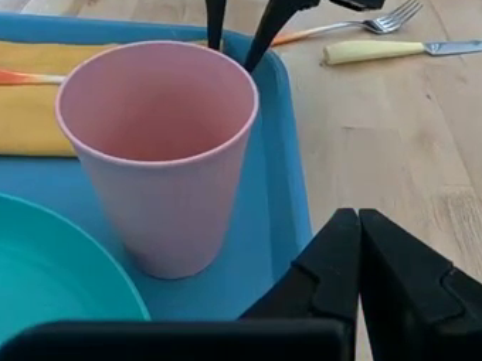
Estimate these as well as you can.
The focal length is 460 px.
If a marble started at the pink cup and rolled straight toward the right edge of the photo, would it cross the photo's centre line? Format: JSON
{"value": "yes"}

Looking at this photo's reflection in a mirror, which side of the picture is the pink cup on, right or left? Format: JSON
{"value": "right"}

